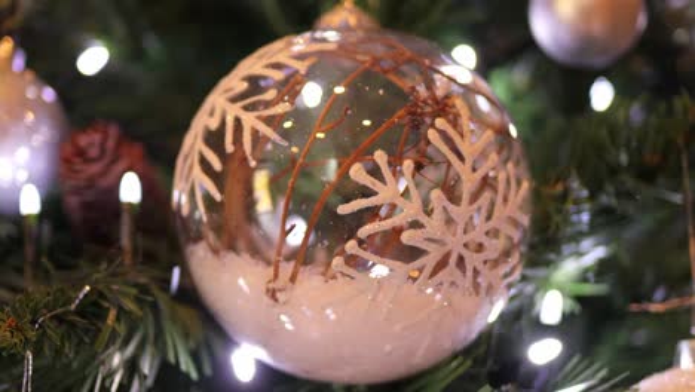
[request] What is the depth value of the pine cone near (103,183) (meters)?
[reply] 0.346 meters
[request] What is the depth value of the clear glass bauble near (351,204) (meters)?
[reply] 0.266 meters
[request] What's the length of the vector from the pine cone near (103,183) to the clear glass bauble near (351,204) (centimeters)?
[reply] 10.7 centimeters
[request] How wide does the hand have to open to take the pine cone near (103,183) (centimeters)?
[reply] 3.3 centimeters
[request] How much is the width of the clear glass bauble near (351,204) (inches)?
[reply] 3.2 inches
